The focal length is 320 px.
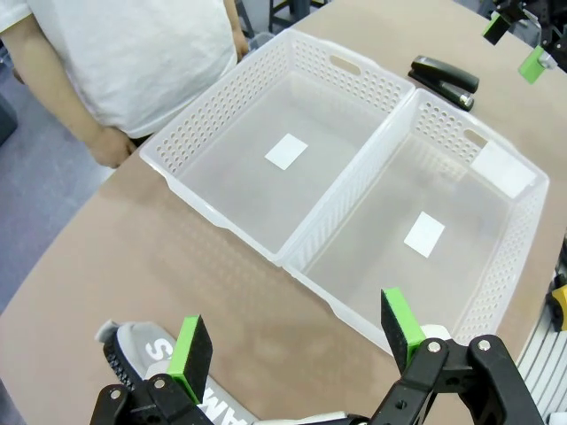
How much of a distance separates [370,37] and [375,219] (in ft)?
1.213

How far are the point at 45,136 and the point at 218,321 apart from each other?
215.1 cm

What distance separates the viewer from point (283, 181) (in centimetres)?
40.6

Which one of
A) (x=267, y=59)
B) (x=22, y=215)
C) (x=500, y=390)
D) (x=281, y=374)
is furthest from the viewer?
(x=22, y=215)

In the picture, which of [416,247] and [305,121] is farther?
[305,121]

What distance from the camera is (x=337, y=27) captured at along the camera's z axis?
1.760ft

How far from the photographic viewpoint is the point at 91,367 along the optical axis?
1.053 feet

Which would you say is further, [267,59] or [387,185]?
[267,59]

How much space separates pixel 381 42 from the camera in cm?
51.5

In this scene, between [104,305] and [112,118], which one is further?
[112,118]

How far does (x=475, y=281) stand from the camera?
33.9 cm

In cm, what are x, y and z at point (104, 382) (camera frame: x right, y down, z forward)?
(-22.2, 20.2, 31.4)

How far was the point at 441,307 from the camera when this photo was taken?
1.085 feet

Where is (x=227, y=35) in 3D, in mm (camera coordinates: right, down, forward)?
(-114, -355, 554)

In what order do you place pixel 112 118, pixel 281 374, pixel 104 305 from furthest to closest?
pixel 112 118 → pixel 104 305 → pixel 281 374

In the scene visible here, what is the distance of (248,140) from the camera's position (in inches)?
17.10

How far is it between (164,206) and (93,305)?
16.4 cm

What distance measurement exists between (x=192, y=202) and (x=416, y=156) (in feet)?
0.973

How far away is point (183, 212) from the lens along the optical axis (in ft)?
1.308

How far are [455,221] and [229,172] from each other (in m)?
0.300

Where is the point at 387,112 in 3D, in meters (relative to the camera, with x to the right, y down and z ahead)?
(0.146, -0.150, 0.430)

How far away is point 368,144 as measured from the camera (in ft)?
1.096

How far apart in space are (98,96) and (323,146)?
38.3cm
